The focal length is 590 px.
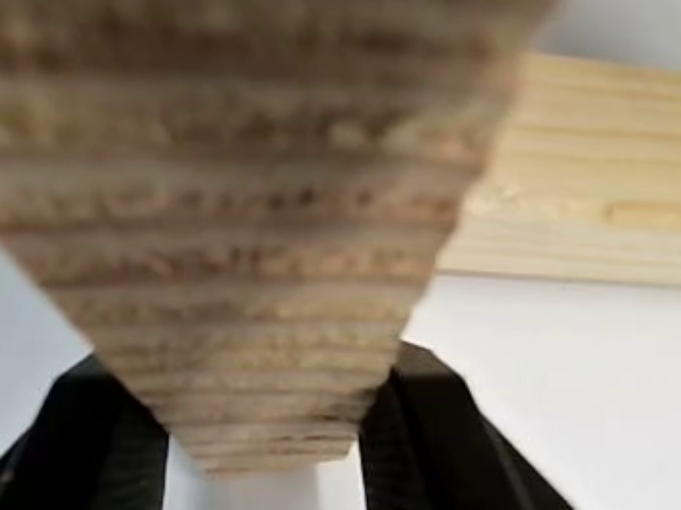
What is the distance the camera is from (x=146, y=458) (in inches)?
2.88

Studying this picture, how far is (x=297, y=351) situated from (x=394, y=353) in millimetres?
11

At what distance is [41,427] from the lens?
61mm

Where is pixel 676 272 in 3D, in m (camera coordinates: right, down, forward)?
(0.061, 0.004, 0.116)

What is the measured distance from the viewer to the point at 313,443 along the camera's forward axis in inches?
3.65

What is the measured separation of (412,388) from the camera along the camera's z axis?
70 millimetres

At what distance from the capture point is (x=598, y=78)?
11.1cm

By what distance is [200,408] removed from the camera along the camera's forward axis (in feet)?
0.239

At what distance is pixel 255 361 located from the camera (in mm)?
63

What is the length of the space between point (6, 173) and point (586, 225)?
0.277 ft

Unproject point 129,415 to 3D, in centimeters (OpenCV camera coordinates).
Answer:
(-2.5, 1.9, 6.6)

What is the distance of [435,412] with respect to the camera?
66mm

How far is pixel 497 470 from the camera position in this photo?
0.062m

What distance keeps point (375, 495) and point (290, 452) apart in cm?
2.0

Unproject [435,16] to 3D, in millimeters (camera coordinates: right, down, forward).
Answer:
(6, -15, 39)

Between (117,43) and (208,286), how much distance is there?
23 millimetres

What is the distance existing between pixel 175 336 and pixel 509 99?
0.120ft
